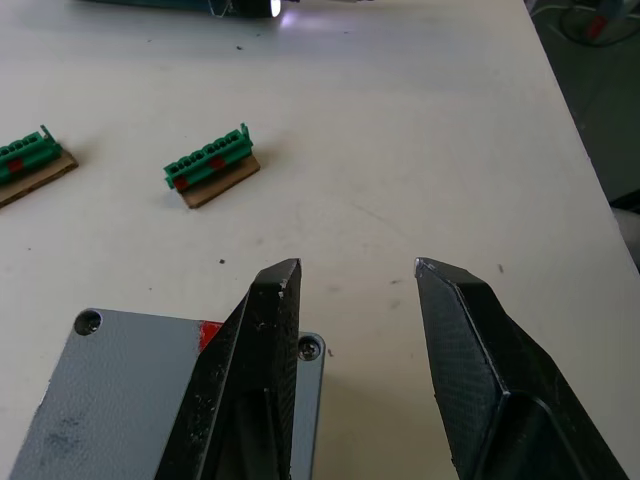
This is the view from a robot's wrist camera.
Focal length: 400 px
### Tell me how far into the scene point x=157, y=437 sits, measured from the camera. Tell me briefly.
About 4.2 in.

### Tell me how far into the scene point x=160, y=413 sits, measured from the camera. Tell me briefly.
About 4.3 in.

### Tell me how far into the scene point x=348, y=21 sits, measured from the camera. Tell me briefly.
About 11.2 in.

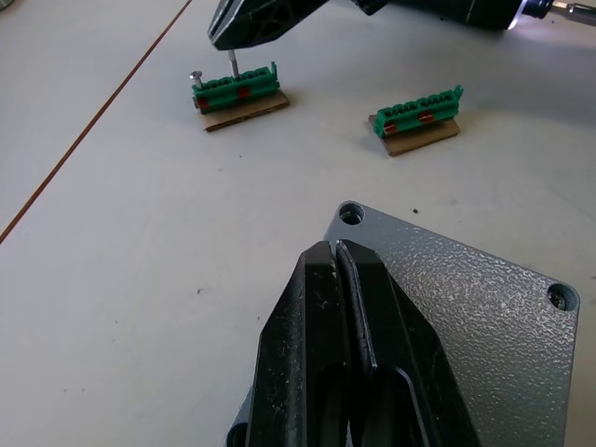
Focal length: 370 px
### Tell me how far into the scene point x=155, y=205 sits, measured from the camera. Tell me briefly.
About 7.1 in.

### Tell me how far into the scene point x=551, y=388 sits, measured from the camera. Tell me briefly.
About 3.4 in.

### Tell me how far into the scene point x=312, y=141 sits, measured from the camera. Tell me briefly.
About 7.9 in.

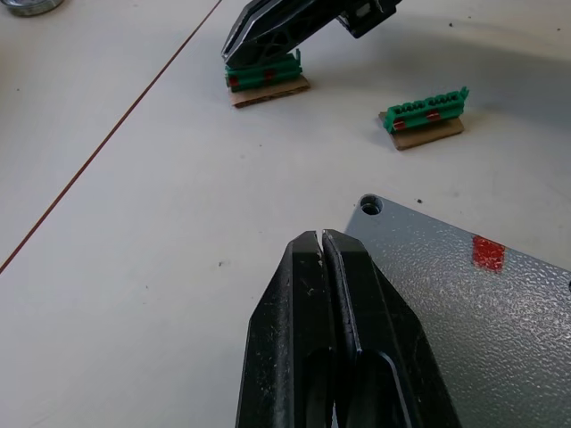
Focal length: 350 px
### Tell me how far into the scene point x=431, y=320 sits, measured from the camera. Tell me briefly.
About 4.1 in.

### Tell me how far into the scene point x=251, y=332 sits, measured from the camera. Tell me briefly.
About 2.5 in.

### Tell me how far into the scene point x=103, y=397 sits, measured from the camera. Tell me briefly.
About 5.5 in.

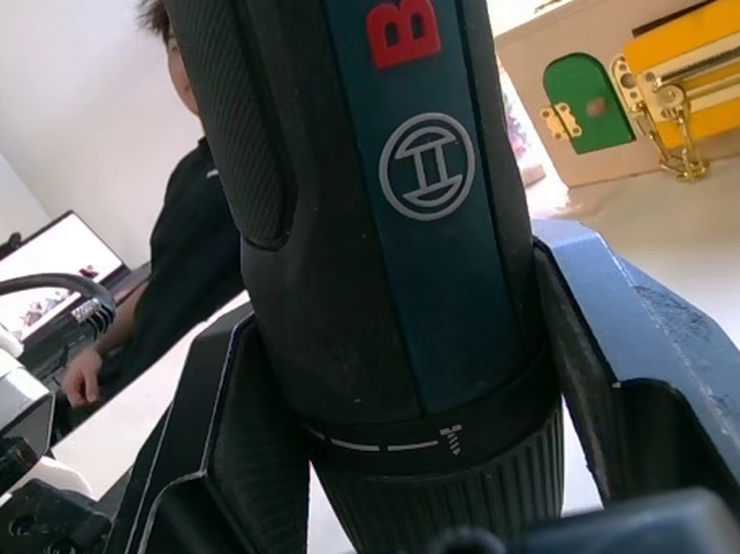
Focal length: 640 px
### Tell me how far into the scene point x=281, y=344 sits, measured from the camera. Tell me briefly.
About 2.9 in.

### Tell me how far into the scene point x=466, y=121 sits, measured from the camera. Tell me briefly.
About 2.5 in.

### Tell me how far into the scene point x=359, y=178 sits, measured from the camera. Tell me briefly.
About 2.5 in.

